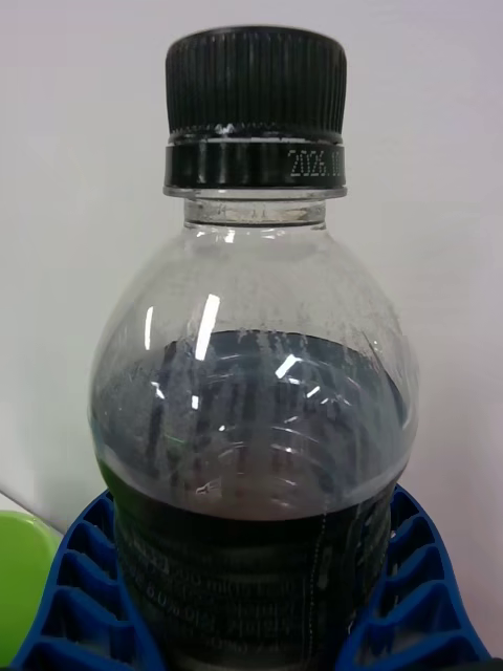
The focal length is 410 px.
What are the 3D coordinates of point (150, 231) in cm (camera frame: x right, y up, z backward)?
(-6.4, 7.1, -27.1)

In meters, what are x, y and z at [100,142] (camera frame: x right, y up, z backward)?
(-0.096, 0.128, -0.265)

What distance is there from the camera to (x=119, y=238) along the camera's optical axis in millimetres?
286

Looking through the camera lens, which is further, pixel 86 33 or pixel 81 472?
pixel 81 472

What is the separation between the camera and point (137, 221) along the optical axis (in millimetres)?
273

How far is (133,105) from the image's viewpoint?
24.4 cm

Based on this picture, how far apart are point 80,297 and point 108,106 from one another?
0.144 meters

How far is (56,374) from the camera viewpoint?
39.1 cm

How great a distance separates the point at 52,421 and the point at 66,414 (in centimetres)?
3.0

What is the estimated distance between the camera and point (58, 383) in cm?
39.6

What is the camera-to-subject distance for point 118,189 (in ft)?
0.890

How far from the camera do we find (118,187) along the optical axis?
271 mm

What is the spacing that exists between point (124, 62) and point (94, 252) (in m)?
0.125

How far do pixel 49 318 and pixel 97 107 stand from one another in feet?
0.607

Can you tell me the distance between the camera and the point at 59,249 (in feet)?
1.063

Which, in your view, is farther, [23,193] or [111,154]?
[23,193]

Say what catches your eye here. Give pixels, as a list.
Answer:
- bottle (258, 419)
